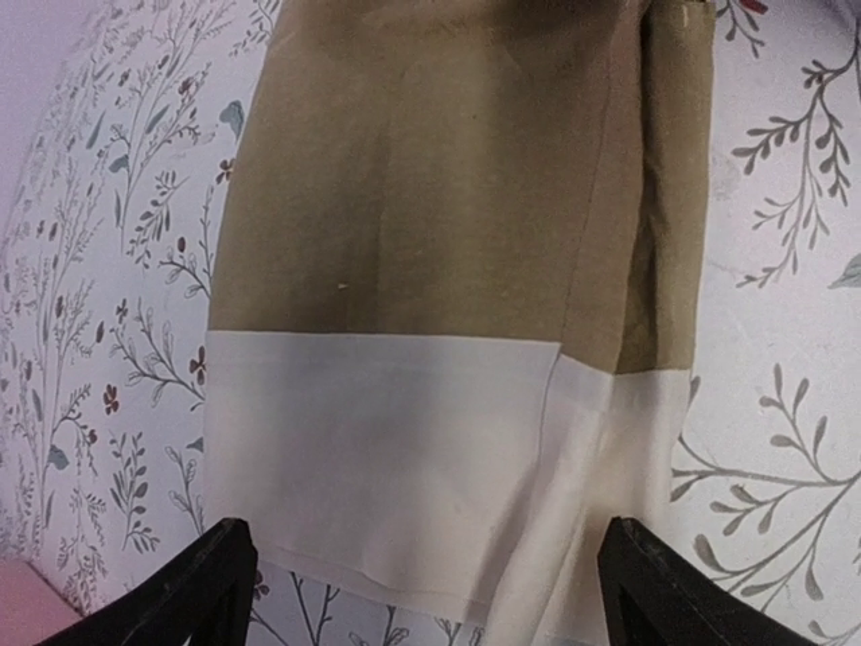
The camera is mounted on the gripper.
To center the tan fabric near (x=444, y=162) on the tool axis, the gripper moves 0.004 m to the right and 0.073 m up.
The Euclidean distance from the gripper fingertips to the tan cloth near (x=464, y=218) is 0.084 m.
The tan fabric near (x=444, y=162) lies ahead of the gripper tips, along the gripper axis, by 0.071 m.
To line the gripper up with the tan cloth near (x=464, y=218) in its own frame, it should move 0.010 m to the right and 0.058 m up.
